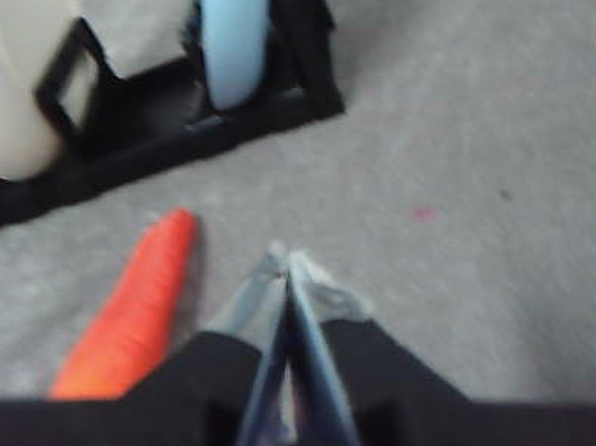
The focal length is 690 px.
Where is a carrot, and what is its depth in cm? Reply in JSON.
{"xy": [122, 343], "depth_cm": 28.3}
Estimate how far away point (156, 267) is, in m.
0.33
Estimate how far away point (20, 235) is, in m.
0.45
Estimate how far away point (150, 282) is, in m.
0.32
